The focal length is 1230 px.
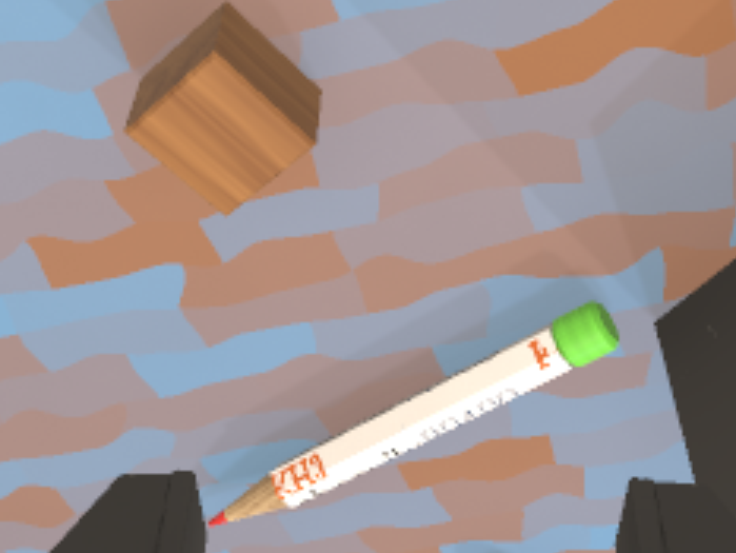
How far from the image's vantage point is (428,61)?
0.189 m

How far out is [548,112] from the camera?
19.4 centimetres

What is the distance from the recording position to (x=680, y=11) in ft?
0.601

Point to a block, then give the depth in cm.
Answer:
(225, 112), 17.5 cm

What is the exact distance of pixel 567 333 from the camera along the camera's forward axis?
0.212 meters

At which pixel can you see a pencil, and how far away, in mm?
[434,412], 223 mm

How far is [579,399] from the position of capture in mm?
232

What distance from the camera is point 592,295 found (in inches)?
8.52

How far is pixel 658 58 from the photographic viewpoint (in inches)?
7.40
